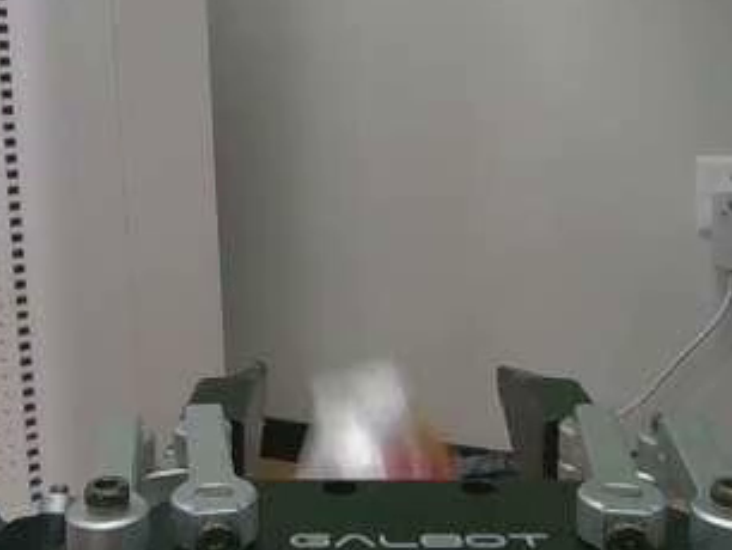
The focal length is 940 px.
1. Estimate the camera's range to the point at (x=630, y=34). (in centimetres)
104.9
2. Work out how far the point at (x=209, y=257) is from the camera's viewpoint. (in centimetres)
104.4
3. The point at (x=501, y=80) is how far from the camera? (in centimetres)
112.6
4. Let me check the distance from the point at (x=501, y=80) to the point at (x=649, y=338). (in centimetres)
35.2
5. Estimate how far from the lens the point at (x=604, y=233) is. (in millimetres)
1109
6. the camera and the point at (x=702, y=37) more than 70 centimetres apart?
yep
